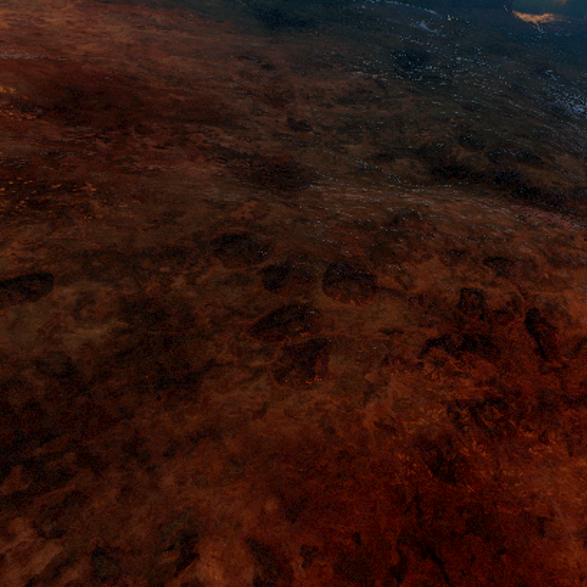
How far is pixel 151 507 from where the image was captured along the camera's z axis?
106 cm

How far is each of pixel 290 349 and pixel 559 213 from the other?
7.04 feet

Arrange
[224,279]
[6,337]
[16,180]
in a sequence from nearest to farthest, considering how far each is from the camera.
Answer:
1. [6,337]
2. [224,279]
3. [16,180]

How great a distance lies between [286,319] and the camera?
1.55 metres

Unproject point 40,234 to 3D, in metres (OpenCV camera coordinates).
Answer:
(-0.88, -0.19, 1.79)

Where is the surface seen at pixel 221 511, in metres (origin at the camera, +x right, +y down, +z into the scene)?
(-0.16, 0.51, 1.06)

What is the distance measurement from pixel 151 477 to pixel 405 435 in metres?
0.69

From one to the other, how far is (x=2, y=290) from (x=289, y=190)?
4.30 ft

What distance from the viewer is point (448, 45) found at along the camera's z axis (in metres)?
6.81

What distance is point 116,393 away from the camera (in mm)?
1304

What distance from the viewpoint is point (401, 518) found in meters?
1.09

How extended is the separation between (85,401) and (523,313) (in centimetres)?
150

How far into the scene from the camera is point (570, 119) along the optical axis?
4408 millimetres

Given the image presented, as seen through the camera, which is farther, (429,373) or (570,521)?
(429,373)

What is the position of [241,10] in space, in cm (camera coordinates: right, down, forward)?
(-59, -356, 645)

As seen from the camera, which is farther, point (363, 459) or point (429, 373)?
point (429, 373)

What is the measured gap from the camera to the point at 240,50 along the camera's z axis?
4.45m

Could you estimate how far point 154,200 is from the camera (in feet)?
6.71

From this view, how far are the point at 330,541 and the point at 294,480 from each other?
186mm

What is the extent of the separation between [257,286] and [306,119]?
6.79ft

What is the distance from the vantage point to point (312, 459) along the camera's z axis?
119 cm

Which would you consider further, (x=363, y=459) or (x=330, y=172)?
(x=330, y=172)

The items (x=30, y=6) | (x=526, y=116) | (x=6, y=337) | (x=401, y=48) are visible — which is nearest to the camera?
(x=6, y=337)
